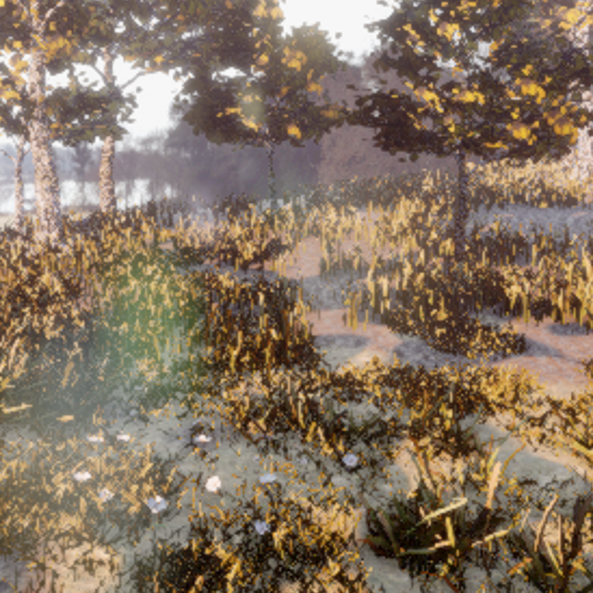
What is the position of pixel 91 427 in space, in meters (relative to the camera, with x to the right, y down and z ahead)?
(-3.94, 2.36, 13.61)

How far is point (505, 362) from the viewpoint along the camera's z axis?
18127mm

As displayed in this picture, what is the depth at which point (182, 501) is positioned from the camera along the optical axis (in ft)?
36.9

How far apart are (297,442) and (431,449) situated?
235 centimetres

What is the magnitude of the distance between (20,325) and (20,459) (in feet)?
28.9

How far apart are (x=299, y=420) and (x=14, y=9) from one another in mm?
26208

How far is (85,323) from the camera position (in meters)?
19.9

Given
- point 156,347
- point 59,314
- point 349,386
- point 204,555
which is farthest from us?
point 59,314

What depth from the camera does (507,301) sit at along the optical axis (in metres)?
21.8

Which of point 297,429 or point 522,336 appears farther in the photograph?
point 522,336

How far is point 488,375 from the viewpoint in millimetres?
16680

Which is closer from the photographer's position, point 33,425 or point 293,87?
point 33,425

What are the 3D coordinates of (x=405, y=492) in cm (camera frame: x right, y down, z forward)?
(156, 277, 1142)

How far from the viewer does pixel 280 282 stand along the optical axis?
24.3 m

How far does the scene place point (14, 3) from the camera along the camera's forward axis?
94.9ft

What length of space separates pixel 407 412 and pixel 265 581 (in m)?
6.04

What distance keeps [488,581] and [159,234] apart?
2582cm

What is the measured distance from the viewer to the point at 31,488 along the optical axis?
10808 millimetres

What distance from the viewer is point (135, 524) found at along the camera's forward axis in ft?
32.6

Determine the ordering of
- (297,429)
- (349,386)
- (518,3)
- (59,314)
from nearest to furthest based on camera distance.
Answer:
(297,429)
(349,386)
(59,314)
(518,3)

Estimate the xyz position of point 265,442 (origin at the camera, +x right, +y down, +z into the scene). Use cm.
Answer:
(-62, 238, 1277)

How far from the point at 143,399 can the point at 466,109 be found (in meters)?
14.9
